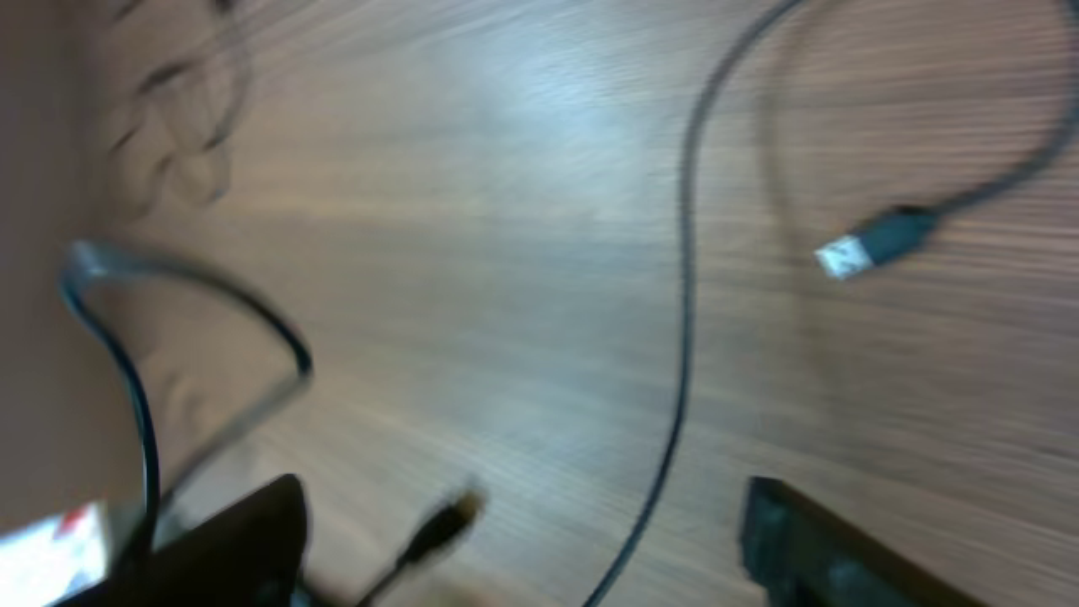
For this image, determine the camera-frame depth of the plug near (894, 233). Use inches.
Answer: 7.3 inches
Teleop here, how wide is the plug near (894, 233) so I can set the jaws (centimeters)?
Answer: 1.6 centimeters
